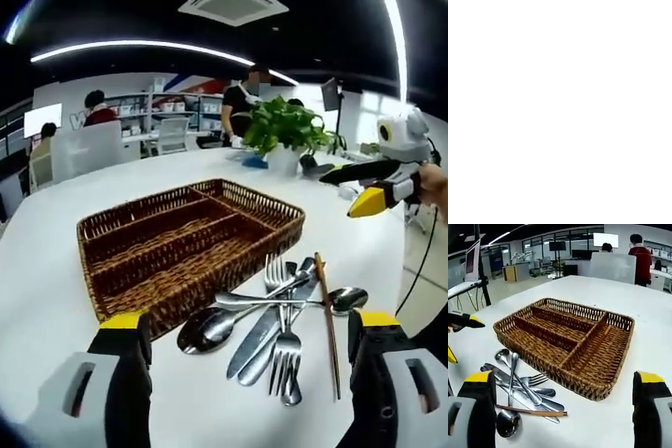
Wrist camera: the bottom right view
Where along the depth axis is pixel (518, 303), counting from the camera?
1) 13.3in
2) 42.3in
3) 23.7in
3

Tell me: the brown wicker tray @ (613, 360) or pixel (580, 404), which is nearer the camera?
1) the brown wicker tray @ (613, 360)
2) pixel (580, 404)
2

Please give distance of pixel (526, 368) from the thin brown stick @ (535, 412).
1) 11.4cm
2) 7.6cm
1

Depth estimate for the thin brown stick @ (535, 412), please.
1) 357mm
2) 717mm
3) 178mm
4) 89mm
3

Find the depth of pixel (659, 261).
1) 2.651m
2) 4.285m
1

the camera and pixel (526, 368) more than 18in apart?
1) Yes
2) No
2

